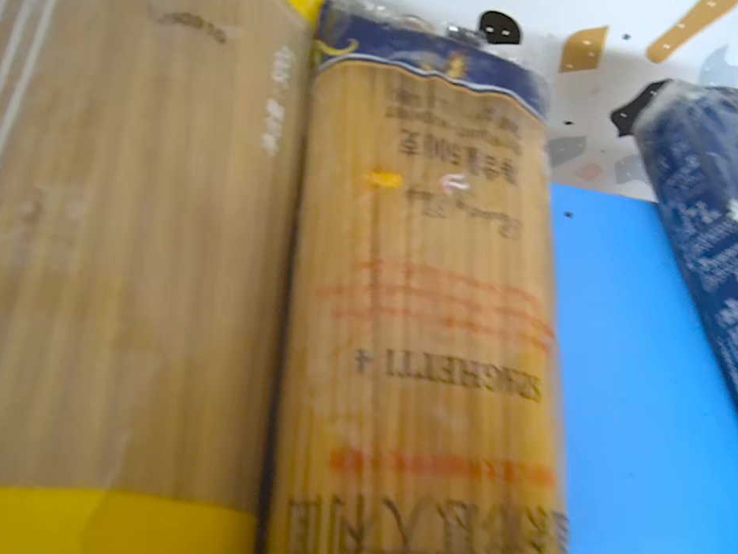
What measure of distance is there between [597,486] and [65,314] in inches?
5.50

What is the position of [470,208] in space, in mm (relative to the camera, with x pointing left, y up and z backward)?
(-28, 16, -145)

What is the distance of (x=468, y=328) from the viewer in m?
0.13

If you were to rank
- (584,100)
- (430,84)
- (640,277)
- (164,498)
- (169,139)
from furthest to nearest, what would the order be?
(584,100), (640,277), (430,84), (169,139), (164,498)

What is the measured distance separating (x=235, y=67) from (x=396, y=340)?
0.258 feet

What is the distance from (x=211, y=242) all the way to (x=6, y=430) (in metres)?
0.05

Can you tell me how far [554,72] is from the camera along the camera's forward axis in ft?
1.01

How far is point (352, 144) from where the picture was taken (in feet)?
0.48

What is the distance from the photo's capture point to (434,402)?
0.386 feet

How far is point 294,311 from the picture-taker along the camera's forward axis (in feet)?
0.43

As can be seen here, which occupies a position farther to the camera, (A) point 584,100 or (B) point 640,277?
(A) point 584,100

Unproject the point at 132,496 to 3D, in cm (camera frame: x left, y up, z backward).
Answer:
(4.1, -3.7, -9.7)

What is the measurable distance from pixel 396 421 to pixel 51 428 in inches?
2.47

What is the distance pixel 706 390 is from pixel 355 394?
0.13m

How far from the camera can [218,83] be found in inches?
5.82

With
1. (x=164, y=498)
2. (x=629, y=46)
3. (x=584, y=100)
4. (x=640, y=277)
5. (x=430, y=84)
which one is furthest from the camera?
(x=584, y=100)

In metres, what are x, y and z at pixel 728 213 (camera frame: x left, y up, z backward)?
(-0.119, 0.020, -0.165)

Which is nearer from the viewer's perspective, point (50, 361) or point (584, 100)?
point (50, 361)

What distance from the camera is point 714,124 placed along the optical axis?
176 millimetres

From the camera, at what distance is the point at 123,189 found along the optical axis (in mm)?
127

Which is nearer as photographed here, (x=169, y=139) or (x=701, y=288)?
(x=169, y=139)

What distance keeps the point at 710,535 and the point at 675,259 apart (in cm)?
9.4

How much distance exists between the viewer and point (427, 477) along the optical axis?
0.11 meters
